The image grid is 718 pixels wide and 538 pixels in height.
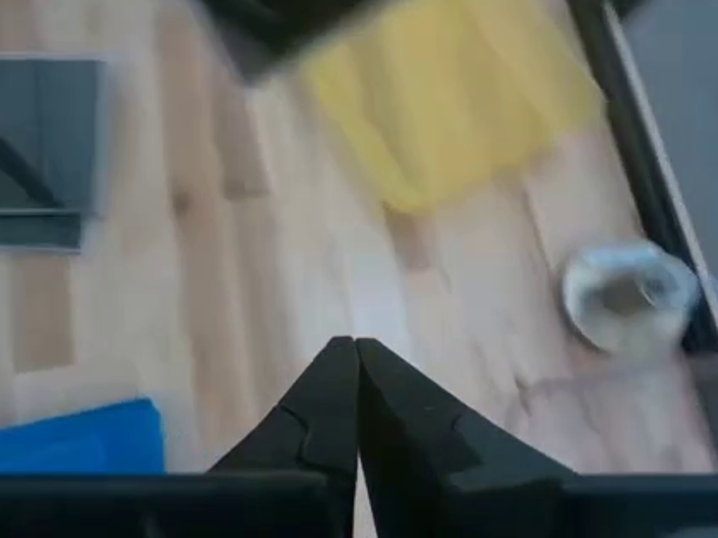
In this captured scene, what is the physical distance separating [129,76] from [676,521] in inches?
20.63

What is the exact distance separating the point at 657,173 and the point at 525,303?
6.83 inches

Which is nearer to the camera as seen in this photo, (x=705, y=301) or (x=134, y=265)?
(x=134, y=265)

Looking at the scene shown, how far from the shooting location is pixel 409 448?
0.069 m

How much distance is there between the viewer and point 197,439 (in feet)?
1.339

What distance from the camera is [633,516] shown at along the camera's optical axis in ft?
0.122

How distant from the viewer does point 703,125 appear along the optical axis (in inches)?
66.79

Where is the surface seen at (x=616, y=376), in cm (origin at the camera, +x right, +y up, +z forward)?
(20.8, -8.8, 47.6)

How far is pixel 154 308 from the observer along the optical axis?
0.426 meters

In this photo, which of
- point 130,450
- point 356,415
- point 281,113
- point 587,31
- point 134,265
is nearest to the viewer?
point 356,415

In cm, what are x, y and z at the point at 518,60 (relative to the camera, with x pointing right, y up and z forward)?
(14.8, 19.6, 53.5)

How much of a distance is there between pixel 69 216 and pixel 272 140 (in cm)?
18.2

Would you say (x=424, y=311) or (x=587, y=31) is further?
(x=587, y=31)

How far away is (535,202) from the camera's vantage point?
1.658ft

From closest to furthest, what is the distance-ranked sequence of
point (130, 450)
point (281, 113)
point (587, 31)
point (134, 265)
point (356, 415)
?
1. point (356, 415)
2. point (130, 450)
3. point (134, 265)
4. point (281, 113)
5. point (587, 31)

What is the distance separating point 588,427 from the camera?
0.462 meters

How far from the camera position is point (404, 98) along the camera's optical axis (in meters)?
0.507

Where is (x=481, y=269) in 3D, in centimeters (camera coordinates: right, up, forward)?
(10.1, 0.0, 48.1)

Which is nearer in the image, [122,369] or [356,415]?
[356,415]

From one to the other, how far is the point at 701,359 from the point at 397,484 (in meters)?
0.500

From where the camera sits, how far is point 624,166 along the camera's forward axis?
0.529 m

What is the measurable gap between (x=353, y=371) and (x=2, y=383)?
41.2 centimetres

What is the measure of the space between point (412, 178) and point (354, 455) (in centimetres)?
44.0
